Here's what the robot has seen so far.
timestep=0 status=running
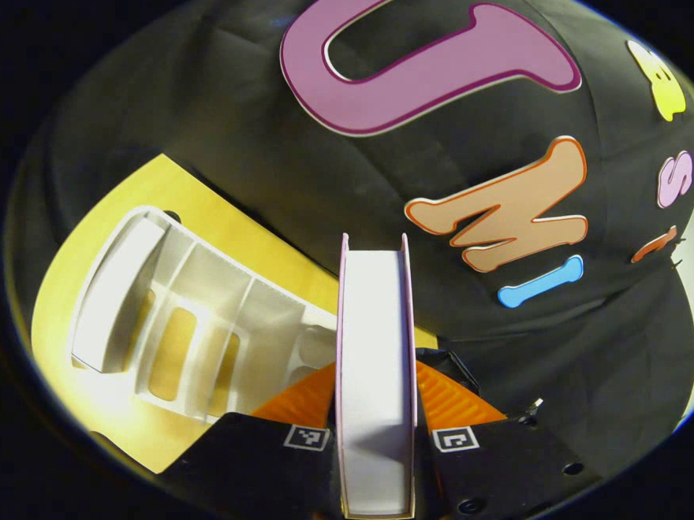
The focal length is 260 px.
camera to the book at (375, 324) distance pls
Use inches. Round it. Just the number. 4
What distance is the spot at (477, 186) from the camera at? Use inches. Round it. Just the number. 13
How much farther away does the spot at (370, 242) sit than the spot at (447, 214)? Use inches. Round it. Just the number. 4
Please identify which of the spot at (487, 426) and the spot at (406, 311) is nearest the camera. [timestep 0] spot at (487, 426)
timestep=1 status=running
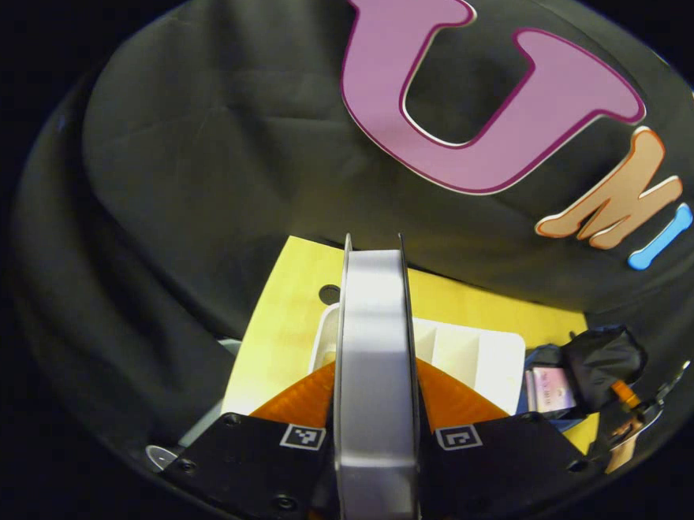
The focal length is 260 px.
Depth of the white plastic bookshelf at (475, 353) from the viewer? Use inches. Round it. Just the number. 14
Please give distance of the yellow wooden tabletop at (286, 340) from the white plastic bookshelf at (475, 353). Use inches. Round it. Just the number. 13
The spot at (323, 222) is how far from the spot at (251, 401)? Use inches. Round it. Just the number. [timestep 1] 17
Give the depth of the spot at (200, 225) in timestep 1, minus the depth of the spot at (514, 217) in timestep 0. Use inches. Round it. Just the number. 2
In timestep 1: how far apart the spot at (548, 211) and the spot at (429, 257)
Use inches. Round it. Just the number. 11
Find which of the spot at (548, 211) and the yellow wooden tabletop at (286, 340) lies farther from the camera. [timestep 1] yellow wooden tabletop at (286, 340)
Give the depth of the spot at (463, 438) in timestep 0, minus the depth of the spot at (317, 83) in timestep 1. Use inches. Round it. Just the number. -8
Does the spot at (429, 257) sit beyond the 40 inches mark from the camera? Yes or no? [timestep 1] no
